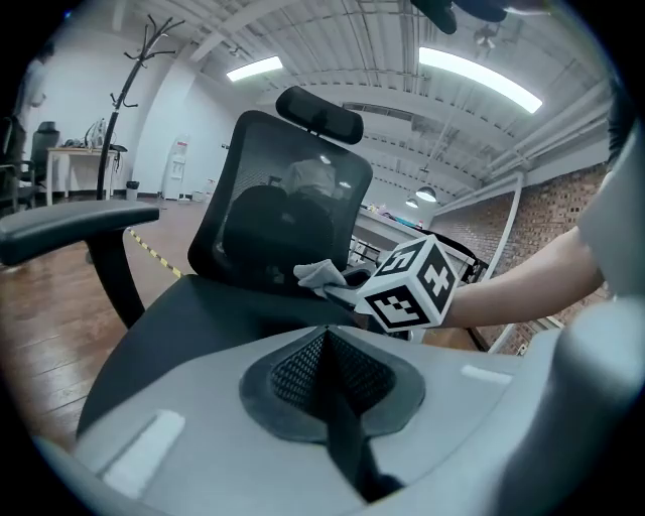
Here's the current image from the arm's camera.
What distance is there between the seat at pixel 191,324 and point 280,287 in inches? Round it. ~11 inches.
What distance separates point 280,287 from the camera in inches? Round it. ~18 inches.
Which one is deeper in the image, the cloth at pixel 319,271 or point 212,231? Point 212,231.
Which lies at a shorter distance from the camera: the seat at pixel 191,324 or point 237,242? The seat at pixel 191,324.
Less than 70 inches between the lens and point 452,189? True or false? False.
Find the depth of point 392,128. [inches] Round it. ~89 inches.
